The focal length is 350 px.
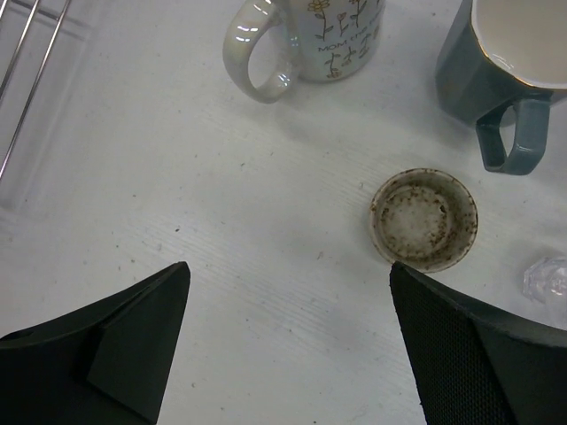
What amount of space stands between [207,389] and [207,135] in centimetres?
22.1

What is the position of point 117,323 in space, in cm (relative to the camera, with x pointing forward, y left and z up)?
(8.6, 4.3, -2.6)

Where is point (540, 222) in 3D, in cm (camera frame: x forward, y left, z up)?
(26.1, -18.9, -0.4)

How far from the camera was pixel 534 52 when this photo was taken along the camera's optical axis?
0.166 m

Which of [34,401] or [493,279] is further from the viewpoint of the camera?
[493,279]

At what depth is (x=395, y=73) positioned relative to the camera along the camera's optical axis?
279 mm

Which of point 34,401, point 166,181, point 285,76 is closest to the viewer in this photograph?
point 34,401

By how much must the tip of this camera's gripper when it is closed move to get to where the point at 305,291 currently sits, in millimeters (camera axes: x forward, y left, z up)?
(140, -14, -43)

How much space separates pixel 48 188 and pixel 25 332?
1.031 ft

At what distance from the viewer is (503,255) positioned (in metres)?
0.264

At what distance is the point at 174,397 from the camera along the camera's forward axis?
12.08 inches

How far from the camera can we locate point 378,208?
253mm

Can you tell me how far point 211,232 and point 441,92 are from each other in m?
0.212

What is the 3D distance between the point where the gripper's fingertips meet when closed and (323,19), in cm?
13.8

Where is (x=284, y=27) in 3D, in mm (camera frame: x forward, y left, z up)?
(203, 3, 112)

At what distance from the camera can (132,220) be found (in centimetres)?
31.6

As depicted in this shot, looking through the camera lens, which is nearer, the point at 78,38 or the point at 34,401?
the point at 34,401

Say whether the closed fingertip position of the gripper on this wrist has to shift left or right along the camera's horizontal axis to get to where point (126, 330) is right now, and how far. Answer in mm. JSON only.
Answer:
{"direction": "left", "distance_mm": 42}

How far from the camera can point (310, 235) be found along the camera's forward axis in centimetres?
28.9

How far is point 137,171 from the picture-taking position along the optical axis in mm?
316

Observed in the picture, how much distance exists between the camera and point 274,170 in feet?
0.967

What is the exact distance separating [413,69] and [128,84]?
25.1 cm

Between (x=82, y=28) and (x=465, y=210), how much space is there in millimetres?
374

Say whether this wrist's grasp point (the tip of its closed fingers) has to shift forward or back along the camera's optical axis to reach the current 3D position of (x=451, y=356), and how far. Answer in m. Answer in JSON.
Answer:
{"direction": "back", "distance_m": 0.058}

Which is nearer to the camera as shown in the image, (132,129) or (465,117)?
(465,117)

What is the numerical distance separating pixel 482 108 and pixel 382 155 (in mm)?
84

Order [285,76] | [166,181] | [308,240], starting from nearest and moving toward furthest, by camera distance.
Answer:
[285,76] < [308,240] < [166,181]
